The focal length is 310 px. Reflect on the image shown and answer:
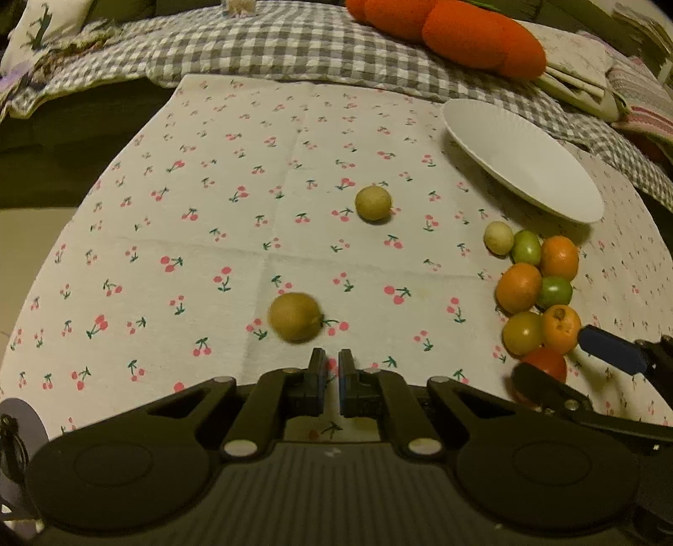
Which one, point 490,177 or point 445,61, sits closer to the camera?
point 490,177

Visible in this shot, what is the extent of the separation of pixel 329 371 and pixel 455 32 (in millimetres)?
445

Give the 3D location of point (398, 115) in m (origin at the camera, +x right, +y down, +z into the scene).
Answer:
(0.078, -0.196, 0.324)

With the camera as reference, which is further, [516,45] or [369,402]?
[516,45]

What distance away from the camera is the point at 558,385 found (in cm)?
11.9

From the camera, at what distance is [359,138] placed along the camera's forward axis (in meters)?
0.293

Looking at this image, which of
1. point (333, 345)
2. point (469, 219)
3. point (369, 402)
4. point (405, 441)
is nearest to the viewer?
point (405, 441)

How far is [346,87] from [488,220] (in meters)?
0.259

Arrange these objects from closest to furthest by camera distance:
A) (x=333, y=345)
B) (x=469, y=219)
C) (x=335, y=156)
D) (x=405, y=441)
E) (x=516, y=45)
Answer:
(x=405, y=441)
(x=333, y=345)
(x=469, y=219)
(x=335, y=156)
(x=516, y=45)

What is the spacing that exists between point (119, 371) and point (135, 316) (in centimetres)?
3.7

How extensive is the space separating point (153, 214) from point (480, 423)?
0.244 metres

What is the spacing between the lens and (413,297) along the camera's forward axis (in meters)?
0.198

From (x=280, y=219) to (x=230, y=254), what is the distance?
0.150 feet

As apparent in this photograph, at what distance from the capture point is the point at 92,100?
0.347 metres

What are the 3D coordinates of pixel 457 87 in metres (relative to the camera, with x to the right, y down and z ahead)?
(0.179, -0.279, 0.357)

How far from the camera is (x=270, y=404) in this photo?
80mm

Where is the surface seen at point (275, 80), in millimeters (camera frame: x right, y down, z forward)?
(-76, -272, 353)

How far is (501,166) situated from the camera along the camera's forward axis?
300mm

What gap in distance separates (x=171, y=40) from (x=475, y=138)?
456 mm

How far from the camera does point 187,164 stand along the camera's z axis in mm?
245

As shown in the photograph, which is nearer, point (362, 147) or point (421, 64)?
point (362, 147)

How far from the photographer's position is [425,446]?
0.061m

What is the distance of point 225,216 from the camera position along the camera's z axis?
0.711 ft
